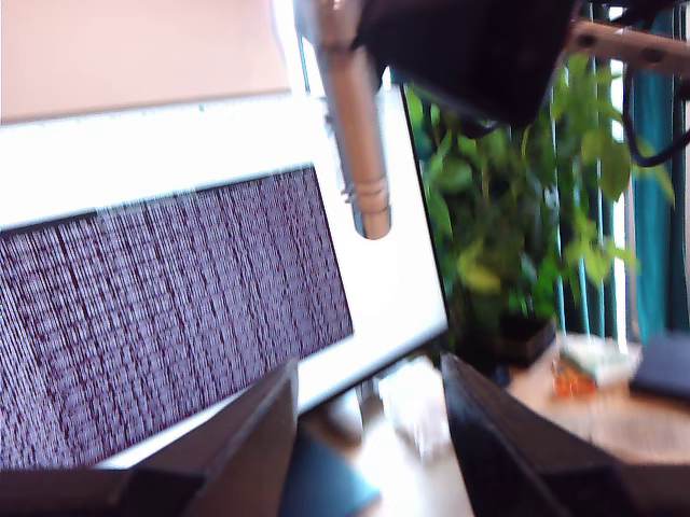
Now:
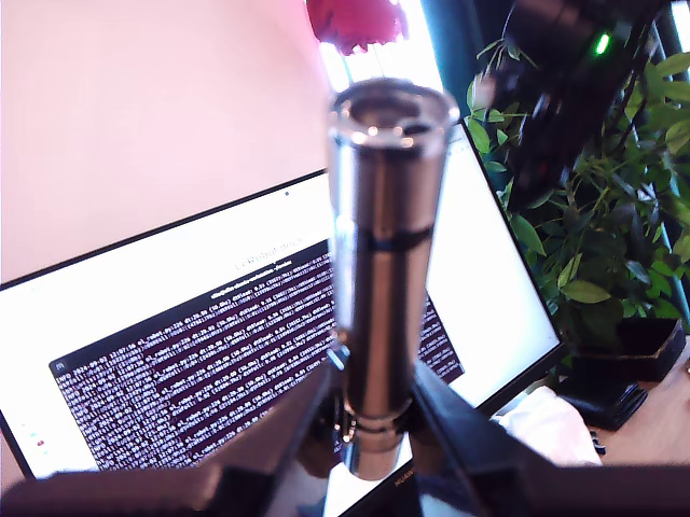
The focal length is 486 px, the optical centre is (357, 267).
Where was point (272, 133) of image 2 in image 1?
[196, 41]
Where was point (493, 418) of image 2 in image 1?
[372, 379]
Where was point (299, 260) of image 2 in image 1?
[203, 190]
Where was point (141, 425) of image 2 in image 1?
out of view
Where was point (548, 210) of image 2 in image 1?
[463, 195]
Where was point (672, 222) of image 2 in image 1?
[566, 226]
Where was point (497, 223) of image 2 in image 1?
[414, 194]
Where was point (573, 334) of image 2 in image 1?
[460, 315]
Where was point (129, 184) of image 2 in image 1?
[14, 60]
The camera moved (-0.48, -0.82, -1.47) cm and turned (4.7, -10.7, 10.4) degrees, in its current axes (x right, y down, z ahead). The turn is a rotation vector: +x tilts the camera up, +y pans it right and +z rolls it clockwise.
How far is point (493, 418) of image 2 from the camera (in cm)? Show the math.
Match in image 1: (372, 379)
Lens distortion: small
Corrected for the turn = (372, 379) rotated by (-4.7, 10.7, -10.4) degrees = (490, 412)
Disparity in y = 412 - 418 = -6 px, too small to triangulate
Estimated depth ~ 64.6 cm
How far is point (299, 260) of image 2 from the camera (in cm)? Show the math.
Match in image 1: (203, 190)
Lens distortion: small
Corrected for the turn = (203, 190) rotated by (-4.7, 10.7, -10.4) degrees = (292, 252)
Disparity in y = 252 - 260 = -8 px, too small to triangulate
Estimated depth ~ 48.1 cm
